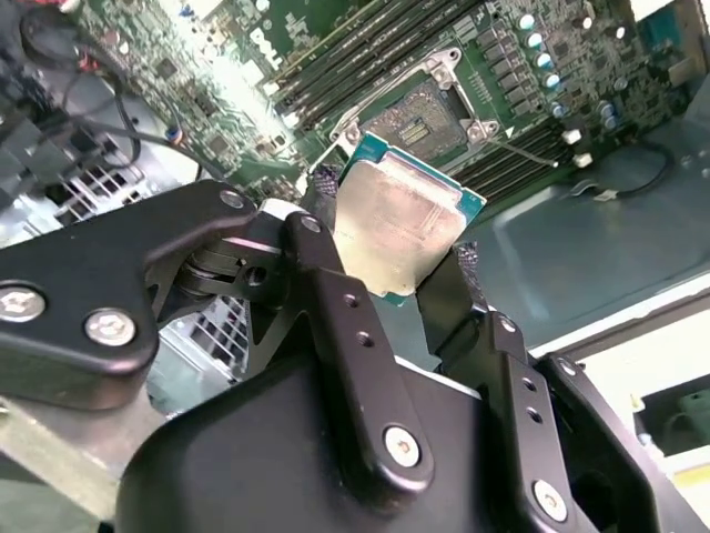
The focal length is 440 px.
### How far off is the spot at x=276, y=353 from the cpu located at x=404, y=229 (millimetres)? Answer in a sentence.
The distance of the cpu located at x=404, y=229 from the spot at x=276, y=353 is about 67 mm.

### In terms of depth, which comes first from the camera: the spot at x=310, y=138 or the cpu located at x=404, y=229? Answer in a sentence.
Between the spot at x=310, y=138 and the cpu located at x=404, y=229, the one that comes first in depth is the cpu located at x=404, y=229.

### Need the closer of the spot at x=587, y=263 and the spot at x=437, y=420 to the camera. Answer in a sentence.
Between the spot at x=587, y=263 and the spot at x=437, y=420, the one that comes first in depth is the spot at x=437, y=420.

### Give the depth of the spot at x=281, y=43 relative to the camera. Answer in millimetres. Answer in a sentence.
In camera coordinates, the spot at x=281, y=43 has a depth of 283 mm.

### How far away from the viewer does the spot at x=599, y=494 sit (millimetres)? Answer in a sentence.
From the viewpoint of this photo, the spot at x=599, y=494 is 89 mm away.

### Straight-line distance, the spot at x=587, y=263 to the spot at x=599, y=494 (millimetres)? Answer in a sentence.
A straight line from the spot at x=587, y=263 to the spot at x=599, y=494 would be 190 mm long.

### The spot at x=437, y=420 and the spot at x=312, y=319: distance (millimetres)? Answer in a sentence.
The segment joining the spot at x=437, y=420 and the spot at x=312, y=319 has a length of 29 mm.

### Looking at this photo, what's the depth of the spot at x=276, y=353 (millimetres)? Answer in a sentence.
The spot at x=276, y=353 has a depth from the camera of 93 mm.

